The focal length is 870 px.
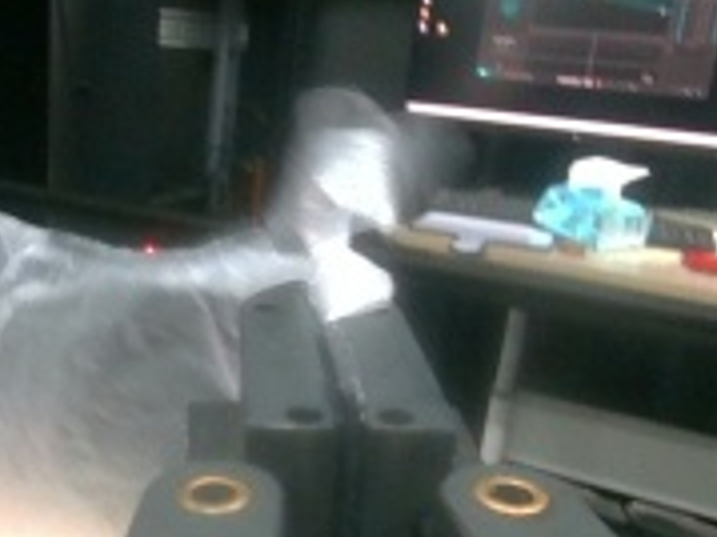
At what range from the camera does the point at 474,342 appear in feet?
5.54

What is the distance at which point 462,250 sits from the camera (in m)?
1.19

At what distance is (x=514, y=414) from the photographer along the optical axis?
1.68 meters

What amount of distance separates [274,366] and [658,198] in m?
1.69

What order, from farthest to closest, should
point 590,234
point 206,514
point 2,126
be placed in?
1. point 2,126
2. point 590,234
3. point 206,514

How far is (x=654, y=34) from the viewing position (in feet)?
4.92

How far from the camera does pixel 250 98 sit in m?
2.11

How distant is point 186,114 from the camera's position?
199.0 centimetres

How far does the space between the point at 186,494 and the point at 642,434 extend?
1.65 metres

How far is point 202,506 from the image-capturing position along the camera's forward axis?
0.07 metres

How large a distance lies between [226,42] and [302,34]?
0.581 ft

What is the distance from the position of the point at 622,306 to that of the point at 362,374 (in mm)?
1065

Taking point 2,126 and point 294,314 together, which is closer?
point 294,314

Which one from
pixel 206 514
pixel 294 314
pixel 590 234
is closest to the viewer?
pixel 206 514

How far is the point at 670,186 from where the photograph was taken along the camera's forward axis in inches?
65.40

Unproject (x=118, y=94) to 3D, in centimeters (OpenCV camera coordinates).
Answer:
(-44.8, -32.3, 159.8)

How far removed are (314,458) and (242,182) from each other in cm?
207.5

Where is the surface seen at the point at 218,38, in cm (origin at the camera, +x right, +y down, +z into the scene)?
(-33.1, -53.3, 204.0)

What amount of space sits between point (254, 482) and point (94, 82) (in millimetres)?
1622

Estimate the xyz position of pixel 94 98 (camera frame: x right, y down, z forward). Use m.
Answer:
(-0.490, -0.314, 1.585)

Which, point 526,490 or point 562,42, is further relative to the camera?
point 562,42

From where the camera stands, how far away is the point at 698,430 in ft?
5.26

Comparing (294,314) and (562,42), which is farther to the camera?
(562,42)
